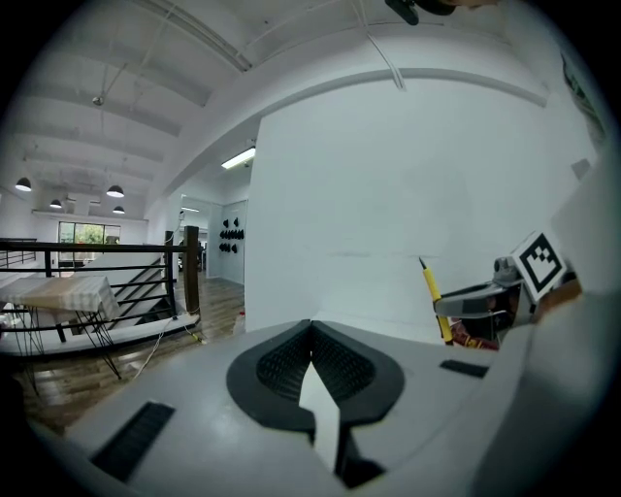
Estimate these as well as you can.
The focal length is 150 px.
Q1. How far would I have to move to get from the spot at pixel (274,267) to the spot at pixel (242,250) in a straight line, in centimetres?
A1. 353.5 centimetres

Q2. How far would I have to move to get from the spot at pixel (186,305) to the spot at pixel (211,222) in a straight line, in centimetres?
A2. 339.8 centimetres

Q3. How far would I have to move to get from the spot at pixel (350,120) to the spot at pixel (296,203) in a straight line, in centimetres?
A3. 56.9 centimetres

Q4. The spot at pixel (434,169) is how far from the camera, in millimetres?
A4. 487 millimetres

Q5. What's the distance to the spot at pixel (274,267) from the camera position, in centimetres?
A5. 83.4 centimetres

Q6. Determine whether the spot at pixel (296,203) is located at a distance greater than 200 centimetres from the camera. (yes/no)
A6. No

